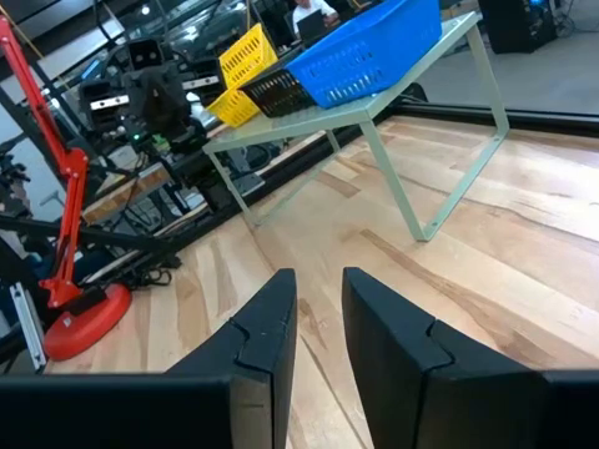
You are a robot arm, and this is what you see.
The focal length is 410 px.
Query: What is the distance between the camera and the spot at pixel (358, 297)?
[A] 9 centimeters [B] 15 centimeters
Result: A
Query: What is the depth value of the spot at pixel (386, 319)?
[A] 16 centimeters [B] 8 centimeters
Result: B
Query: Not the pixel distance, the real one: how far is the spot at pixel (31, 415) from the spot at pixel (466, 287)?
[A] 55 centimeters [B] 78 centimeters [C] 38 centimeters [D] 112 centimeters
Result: C
